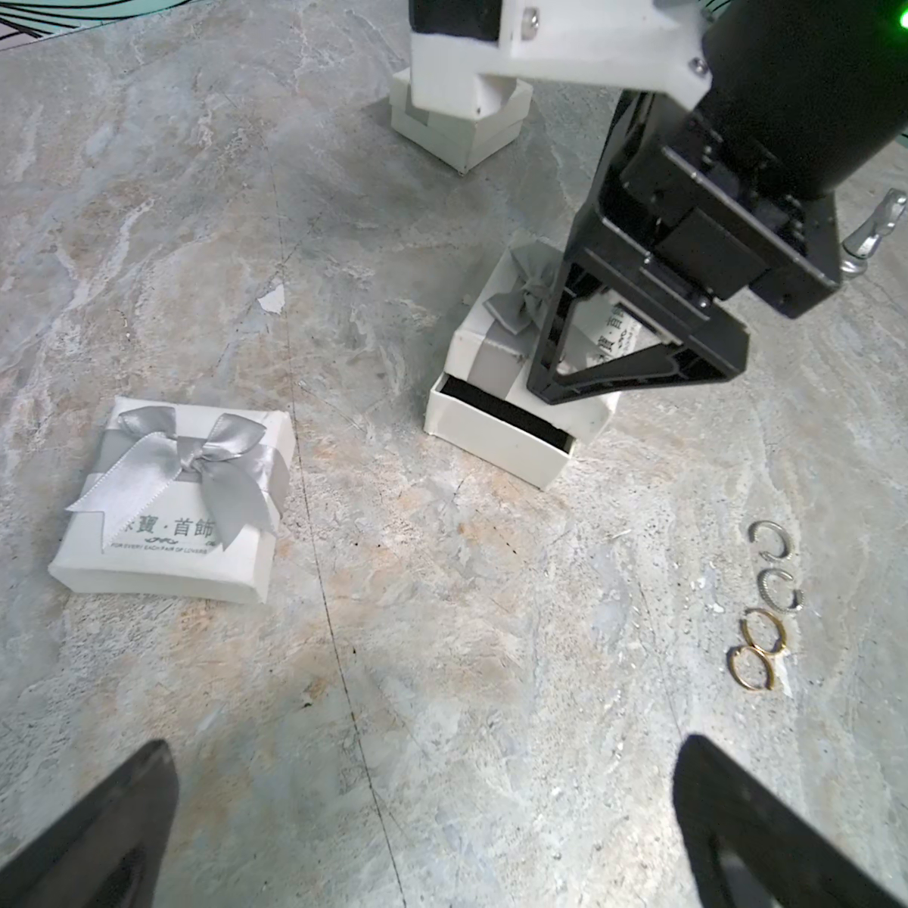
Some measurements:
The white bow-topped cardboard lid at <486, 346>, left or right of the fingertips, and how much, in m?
right: 0.027
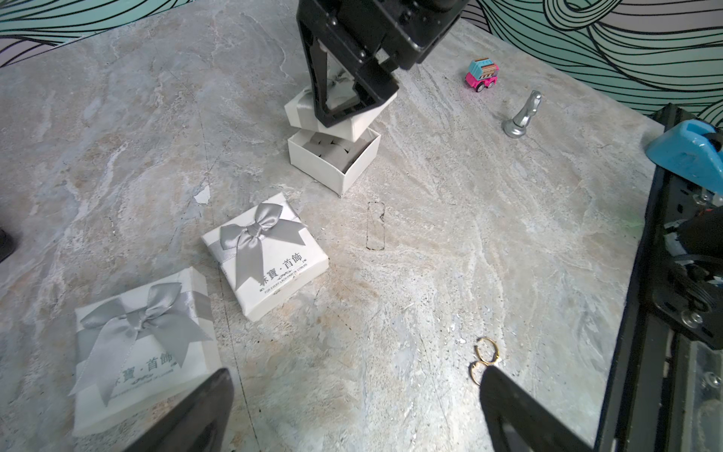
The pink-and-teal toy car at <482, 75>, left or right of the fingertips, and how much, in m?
right: 0.185
